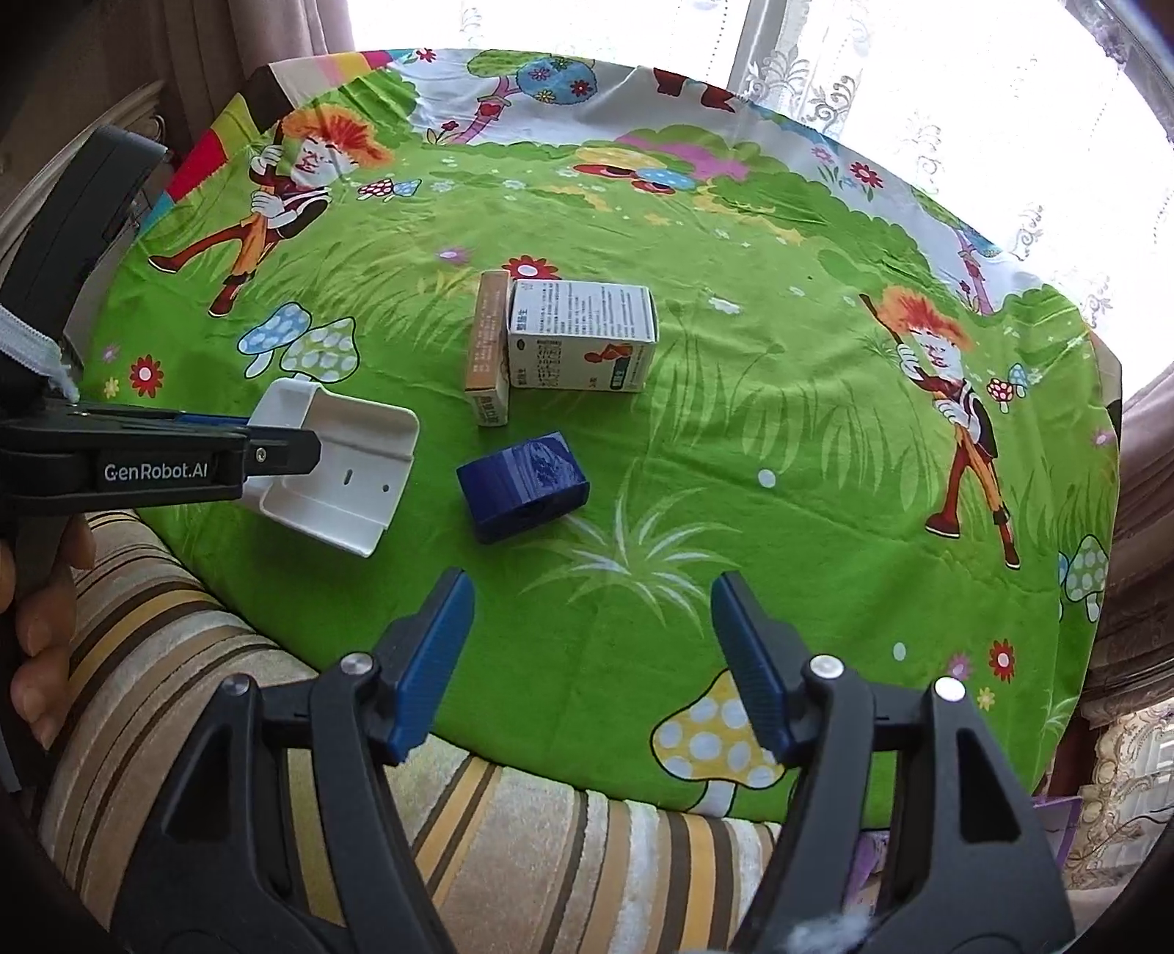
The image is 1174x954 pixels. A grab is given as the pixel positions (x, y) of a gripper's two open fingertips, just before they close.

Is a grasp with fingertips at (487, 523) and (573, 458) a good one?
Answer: No

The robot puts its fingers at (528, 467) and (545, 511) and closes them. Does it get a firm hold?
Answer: No

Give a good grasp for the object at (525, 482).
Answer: [[502, 445], [545, 546]]

